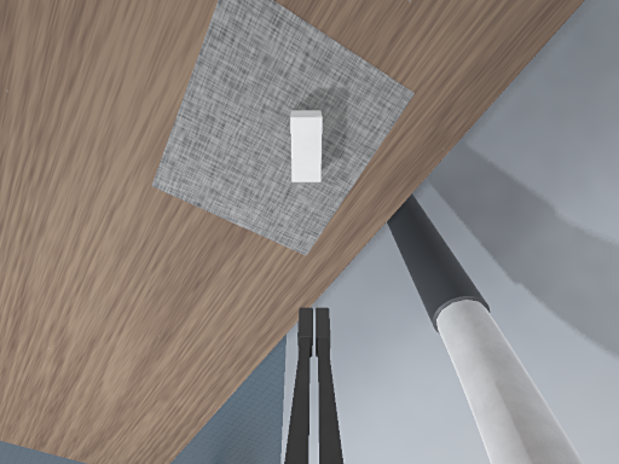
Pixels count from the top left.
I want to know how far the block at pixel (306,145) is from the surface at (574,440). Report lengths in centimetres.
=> 53.9 cm
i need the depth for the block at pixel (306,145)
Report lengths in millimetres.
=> 380 mm
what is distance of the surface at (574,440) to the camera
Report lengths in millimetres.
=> 472 mm
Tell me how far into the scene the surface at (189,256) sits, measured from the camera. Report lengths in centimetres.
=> 49.6 cm
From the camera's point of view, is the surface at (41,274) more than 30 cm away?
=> yes
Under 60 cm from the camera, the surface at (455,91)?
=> yes
